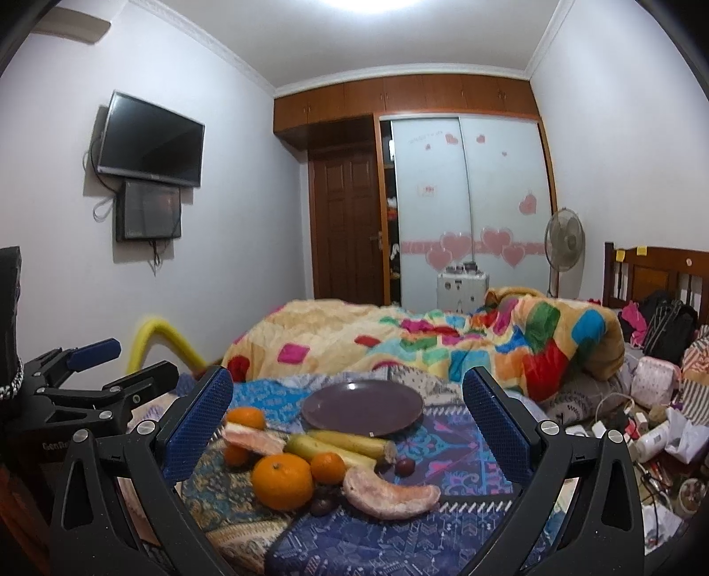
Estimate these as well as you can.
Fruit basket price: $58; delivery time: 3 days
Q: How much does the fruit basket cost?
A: $58
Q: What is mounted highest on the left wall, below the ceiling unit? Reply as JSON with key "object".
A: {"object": "flat-screen TV"}
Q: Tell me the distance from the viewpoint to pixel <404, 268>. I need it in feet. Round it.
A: 7
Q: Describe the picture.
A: An open gripper faces fruit and an empty plate on patterned cloths, in a bedroom with a colourful quilt, a wall-mounted TV, a heart-decorated wardrobe and clutter on the right.
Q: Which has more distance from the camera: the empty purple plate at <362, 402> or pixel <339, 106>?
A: pixel <339, 106>
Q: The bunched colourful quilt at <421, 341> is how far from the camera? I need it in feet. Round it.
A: 3
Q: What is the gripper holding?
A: Nothing, it's open
